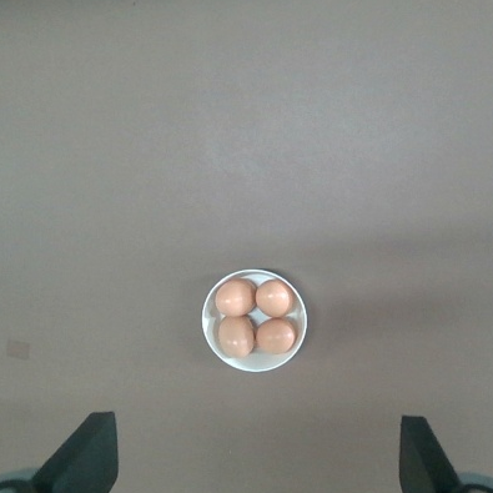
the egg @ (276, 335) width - 0.047 metres
